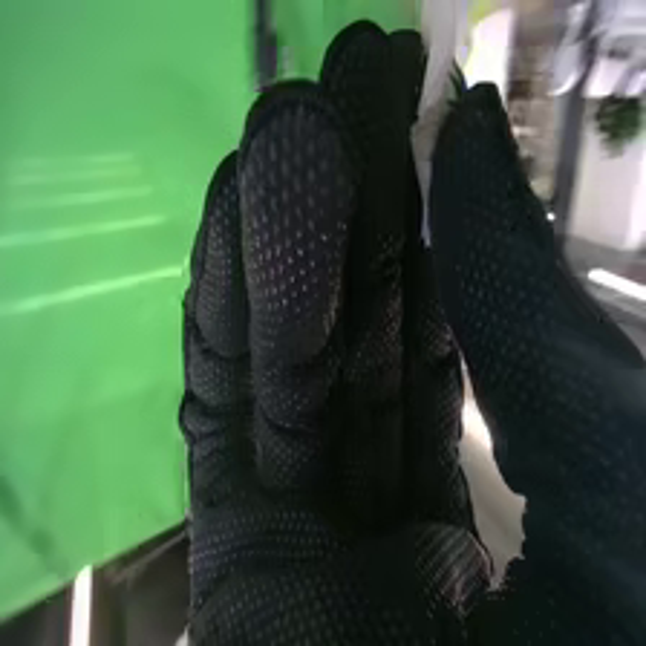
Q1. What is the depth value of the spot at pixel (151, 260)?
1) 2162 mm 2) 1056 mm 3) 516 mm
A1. 2

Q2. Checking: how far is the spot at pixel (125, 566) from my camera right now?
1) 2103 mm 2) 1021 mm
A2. 1

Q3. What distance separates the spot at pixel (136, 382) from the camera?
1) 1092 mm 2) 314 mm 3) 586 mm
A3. 1

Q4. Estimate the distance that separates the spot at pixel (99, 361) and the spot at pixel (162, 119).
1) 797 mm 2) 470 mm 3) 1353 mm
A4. 2

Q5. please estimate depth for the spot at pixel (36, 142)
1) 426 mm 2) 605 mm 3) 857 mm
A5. 3

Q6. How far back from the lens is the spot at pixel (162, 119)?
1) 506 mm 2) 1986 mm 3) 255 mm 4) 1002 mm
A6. 4

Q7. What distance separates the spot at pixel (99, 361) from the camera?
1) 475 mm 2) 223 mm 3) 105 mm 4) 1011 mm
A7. 4

